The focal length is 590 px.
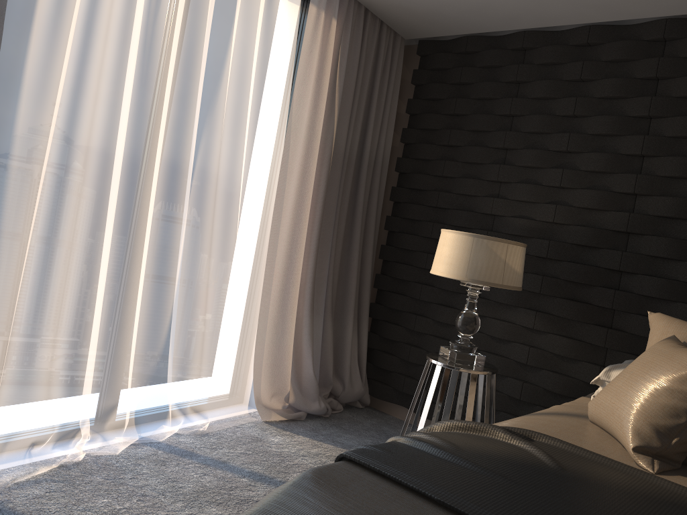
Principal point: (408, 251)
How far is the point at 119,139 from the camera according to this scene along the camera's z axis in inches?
92.1

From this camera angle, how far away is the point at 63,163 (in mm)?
2226

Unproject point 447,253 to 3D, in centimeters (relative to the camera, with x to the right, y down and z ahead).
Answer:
(18, 1, 282)

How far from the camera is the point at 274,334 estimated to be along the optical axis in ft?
11.0

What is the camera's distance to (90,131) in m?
2.27

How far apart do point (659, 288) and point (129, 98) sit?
2.51 meters

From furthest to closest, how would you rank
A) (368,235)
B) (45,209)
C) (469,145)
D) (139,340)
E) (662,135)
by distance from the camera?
(368,235) → (469,145) → (662,135) → (139,340) → (45,209)

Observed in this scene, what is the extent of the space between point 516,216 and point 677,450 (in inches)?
73.1

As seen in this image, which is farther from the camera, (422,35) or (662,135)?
(422,35)

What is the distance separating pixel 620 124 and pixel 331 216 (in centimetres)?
171

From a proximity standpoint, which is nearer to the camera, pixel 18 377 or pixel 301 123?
pixel 18 377

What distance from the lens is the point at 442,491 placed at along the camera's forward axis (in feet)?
4.31

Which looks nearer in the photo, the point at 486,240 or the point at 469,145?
the point at 486,240

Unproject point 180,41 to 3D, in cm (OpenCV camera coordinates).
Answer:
(-101, -93, 261)

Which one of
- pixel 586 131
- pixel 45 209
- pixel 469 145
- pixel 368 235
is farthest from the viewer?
pixel 368 235

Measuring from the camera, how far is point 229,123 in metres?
2.90

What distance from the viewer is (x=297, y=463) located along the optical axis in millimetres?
2831

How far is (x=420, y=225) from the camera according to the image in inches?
150

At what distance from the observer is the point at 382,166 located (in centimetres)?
399

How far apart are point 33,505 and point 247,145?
1.81 m

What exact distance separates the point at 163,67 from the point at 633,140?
2253 millimetres

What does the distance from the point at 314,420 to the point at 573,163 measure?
2.10 meters

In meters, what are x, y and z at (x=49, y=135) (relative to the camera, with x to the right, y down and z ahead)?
(-1.29, -0.42, 2.12)
